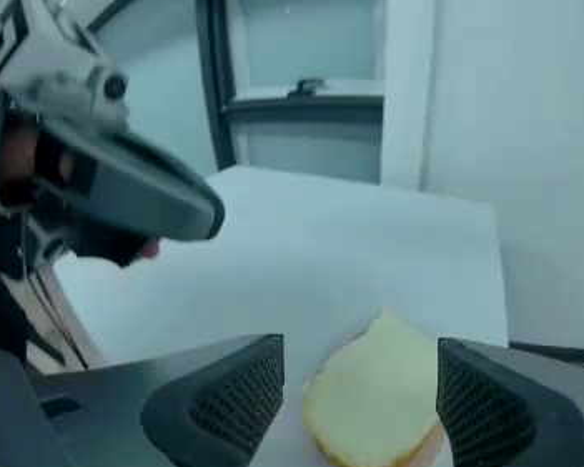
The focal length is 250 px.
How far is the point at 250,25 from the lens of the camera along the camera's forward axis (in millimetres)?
958

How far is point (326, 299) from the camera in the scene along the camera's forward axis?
323 millimetres

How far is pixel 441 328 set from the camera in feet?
0.806

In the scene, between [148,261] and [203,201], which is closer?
[203,201]

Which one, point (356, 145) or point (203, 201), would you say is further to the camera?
point (356, 145)

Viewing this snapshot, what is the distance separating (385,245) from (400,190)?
0.236m

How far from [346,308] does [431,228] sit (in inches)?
9.52

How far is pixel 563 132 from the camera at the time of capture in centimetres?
34.6

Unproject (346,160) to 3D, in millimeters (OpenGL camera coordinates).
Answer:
(231, 321, -1050)

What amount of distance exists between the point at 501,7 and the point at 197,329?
2.730 feet

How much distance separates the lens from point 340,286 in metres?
0.338

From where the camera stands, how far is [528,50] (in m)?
0.314

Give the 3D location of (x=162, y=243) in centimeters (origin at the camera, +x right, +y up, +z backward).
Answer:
(-26.2, -2.1, -50.6)

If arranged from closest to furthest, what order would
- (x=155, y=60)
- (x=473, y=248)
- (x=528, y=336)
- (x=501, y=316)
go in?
(x=501, y=316), (x=473, y=248), (x=528, y=336), (x=155, y=60)

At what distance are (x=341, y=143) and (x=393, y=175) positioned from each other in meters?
0.451

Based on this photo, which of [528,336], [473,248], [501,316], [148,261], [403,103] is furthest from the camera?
[528,336]

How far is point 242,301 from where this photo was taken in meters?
0.345

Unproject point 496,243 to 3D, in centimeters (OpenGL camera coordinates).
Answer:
(35.4, -2.2, -34.6)

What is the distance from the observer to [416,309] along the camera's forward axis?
277 millimetres

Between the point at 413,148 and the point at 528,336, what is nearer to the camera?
the point at 413,148

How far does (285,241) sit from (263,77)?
974 millimetres

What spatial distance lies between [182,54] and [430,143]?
141.9cm

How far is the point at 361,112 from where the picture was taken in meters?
0.849
